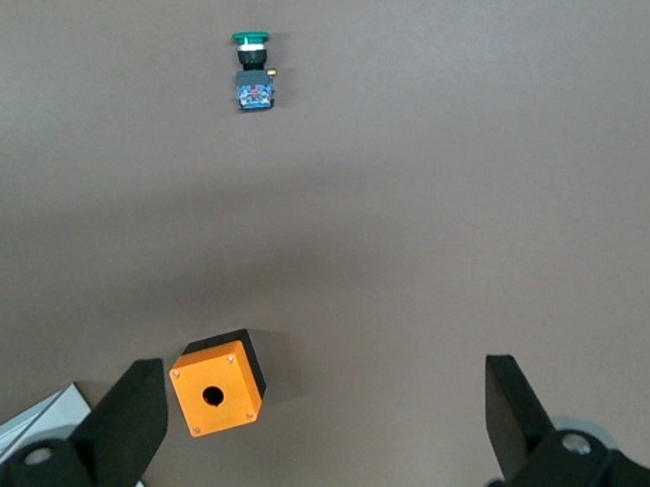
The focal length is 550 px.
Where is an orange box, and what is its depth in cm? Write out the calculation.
Location: (215, 376)
Opposite edges: (204, 340), (233, 427)
Apparent size = √((233 − 204)² + (427 − 340)²) = 92 px
Actual size ≈ 9.6 cm
Depth = focal length × actual size ÷ apparent size = 550 × 9.6 ÷ 92 = 57.4 cm
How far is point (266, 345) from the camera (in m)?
0.62
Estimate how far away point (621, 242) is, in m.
0.60
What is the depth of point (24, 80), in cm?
57.5
